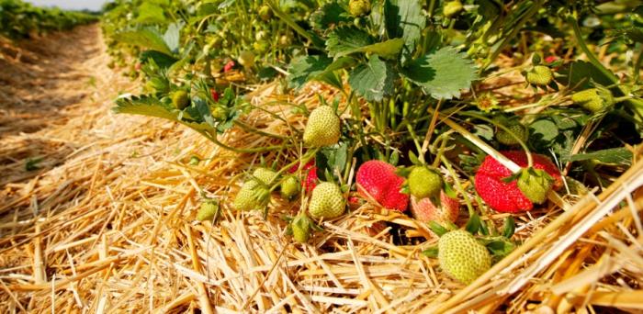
how wide the unripe green strawberry near [463, 256] is? Report lengths in centimeters. The unripe green strawberry near [463, 256]: about 2.5cm.
Depth to the ripening pink strawberry near [381, 185], please. Report lengths in centimeters. Close to 23.9cm.
What's the grasp width for the red strawberry near [510, 190]? Report lengths in centimeters. Around 3.5cm across.
